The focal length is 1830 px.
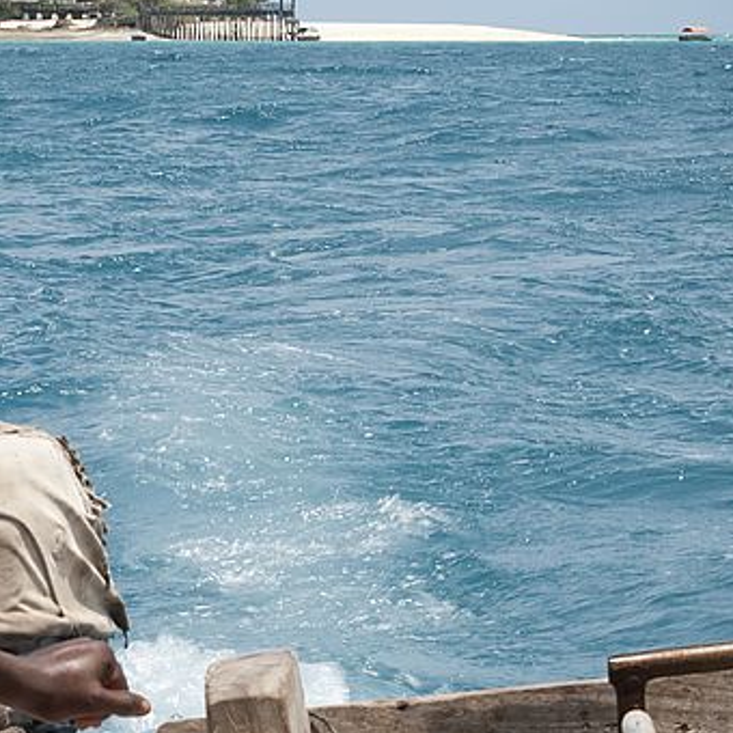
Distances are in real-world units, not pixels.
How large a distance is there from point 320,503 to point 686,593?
107 inches

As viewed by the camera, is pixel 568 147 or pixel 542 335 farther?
pixel 568 147

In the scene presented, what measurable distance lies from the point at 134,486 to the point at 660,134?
28.6m

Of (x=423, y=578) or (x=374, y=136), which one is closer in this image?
(x=423, y=578)

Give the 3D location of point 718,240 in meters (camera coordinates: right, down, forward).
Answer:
(4.48, -1.60, 23.26)

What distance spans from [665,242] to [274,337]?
739 cm

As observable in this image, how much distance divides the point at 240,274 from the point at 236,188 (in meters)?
8.80

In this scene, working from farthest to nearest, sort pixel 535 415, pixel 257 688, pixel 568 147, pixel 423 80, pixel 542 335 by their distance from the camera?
pixel 423 80 → pixel 568 147 → pixel 542 335 → pixel 535 415 → pixel 257 688

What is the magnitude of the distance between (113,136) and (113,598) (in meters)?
36.1

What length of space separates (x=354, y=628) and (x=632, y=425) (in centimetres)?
500

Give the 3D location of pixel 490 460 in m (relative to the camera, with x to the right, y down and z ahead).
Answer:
(0.89, 0.68, 13.16)

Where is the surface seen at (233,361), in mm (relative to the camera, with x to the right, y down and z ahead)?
(-1185, -48, 16347)

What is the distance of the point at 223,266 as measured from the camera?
21.9 metres

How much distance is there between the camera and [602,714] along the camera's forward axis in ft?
15.8

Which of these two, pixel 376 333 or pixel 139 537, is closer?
pixel 139 537

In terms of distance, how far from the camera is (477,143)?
3598cm

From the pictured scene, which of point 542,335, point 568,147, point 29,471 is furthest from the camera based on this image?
point 568,147

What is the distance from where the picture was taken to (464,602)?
409 inches

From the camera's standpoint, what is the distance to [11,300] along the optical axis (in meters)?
20.0

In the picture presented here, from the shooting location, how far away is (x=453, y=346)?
1681 cm

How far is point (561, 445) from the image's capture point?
13.6m

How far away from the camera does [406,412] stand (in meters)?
14.4

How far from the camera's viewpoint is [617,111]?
157 feet
